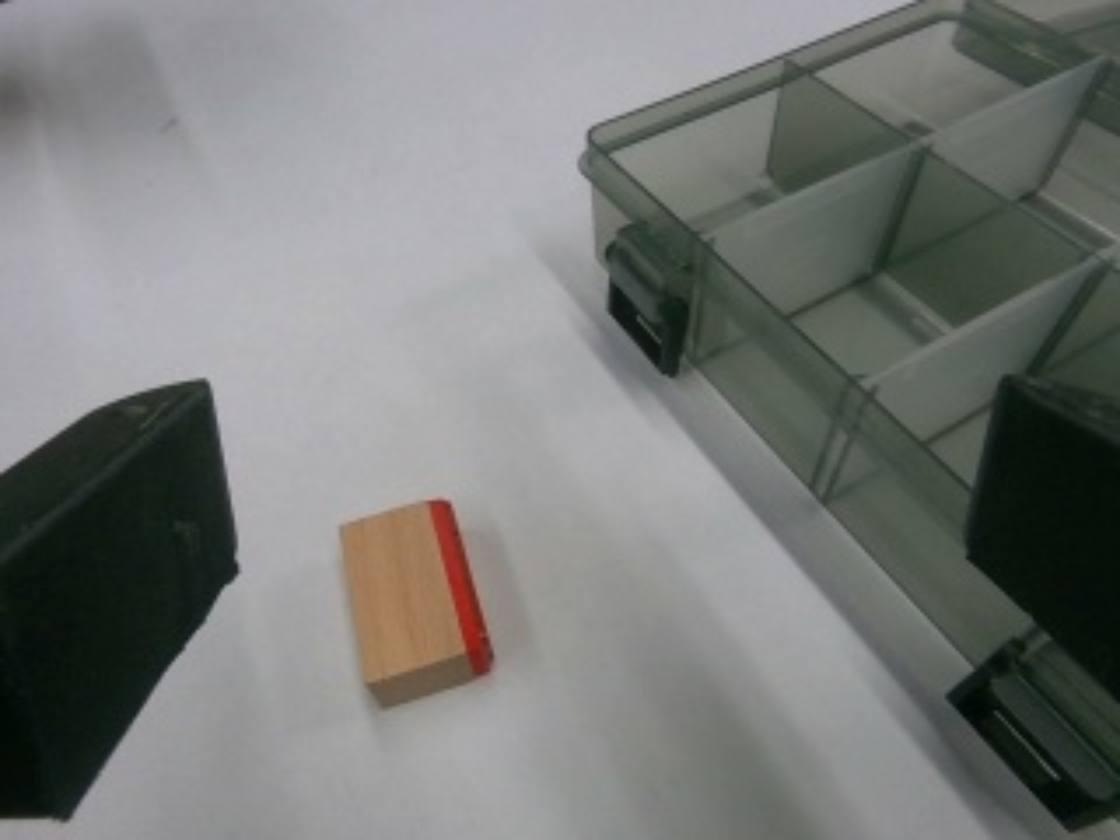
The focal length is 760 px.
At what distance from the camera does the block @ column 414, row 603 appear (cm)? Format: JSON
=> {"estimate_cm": 14.7}
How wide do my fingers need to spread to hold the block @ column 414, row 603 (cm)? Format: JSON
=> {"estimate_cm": 2.3}
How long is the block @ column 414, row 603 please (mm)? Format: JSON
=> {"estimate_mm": 37}
